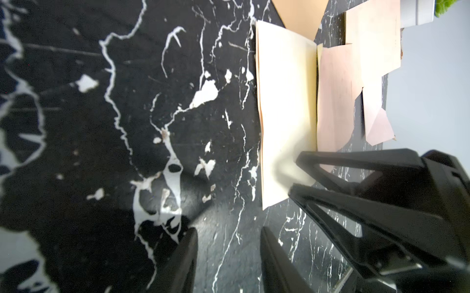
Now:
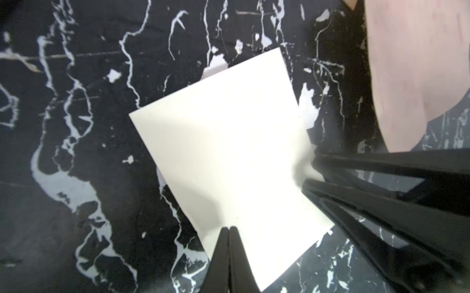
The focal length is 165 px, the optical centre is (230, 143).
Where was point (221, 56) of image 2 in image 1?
[212, 82]
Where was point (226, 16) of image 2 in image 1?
[220, 44]
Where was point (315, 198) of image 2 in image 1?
moved
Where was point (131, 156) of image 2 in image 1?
[100, 189]
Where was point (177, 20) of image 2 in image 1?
[173, 36]
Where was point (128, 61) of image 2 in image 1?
[110, 69]
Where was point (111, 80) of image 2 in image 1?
[83, 89]
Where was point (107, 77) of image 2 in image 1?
[77, 85]
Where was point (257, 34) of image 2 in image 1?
[243, 67]
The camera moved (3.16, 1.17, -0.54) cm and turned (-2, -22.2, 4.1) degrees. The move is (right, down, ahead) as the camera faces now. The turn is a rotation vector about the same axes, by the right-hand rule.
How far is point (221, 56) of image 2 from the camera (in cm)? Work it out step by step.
Same point in image 1: (212, 82)
Lens distortion: small, but non-square pixels can throw off triangulation
Depth ≈ 10.4 cm
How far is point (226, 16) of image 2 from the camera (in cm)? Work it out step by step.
Same point in image 1: (220, 44)
Lens distortion: small, but non-square pixels can throw off triangulation
Depth ≈ 10.4 cm
